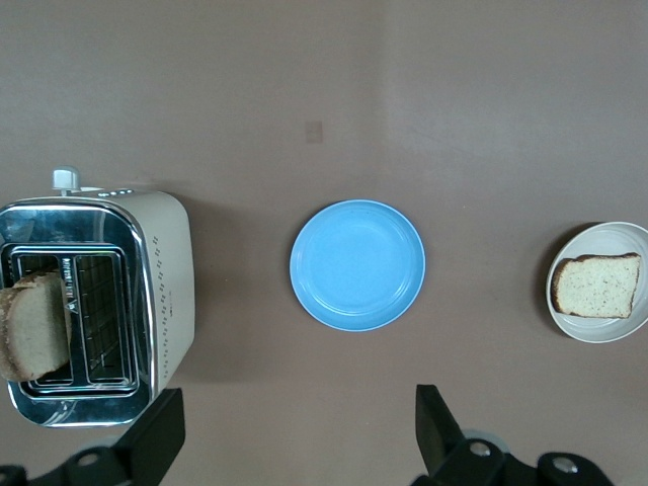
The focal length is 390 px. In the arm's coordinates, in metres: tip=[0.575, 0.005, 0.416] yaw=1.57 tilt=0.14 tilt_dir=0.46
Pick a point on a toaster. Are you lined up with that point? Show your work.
Toaster: pixel (167, 294)
Where the gripper would land: (301, 231)
Offset right in the image ≈ -0.155 m
Offset up in the image ≈ -0.048 m
Image right, in the arm's axes = (cos(yaw), sin(yaw)) = (cos(1.57), sin(1.57)) = (0.001, 1.000)
Image up, in the arm's axes = (-sin(yaw), cos(yaw)) = (-1.000, 0.001)
Move = offset right × image right + offset up × image up = -0.155 × (0.001, 1.000) + (-0.048) × (-1.000, 0.001) = (0.048, -0.155) m
New position = tip + move = (0.575, 0.005) + (0.048, -0.155) = (0.623, -0.150) m
Length of the move = √(0.048² + (-0.155)²) = 0.162 m
Lined up (within 0.02 m)? 0.162 ≥ 0.02, so no
